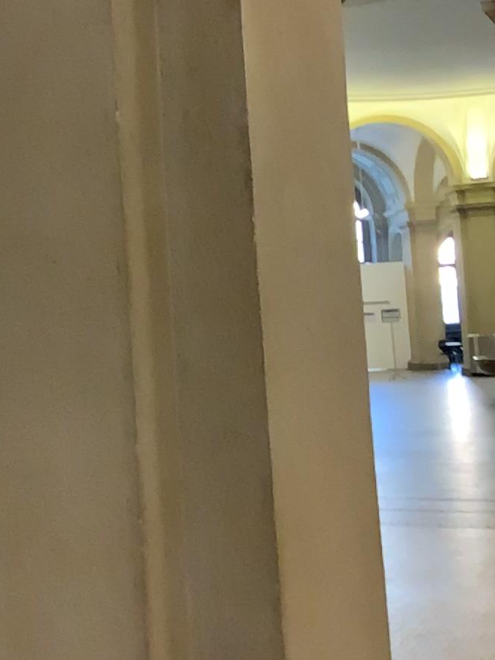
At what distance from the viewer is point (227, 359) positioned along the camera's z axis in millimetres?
2205

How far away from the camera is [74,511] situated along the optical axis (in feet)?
6.97

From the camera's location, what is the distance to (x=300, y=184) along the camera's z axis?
2487 millimetres

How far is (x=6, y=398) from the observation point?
7.15 ft

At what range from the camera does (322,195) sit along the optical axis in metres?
2.57

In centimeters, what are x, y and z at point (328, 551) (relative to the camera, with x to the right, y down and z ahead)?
(16, 44, 247)

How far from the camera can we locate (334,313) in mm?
2589

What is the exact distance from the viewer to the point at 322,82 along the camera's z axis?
2.57 meters

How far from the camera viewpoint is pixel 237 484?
7.28 feet

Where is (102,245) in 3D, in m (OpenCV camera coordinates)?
(-0.26, -0.15, 2.11)

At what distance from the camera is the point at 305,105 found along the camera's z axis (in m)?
2.50

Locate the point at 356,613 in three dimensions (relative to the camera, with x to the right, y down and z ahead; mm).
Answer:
(222, 581, 2569)
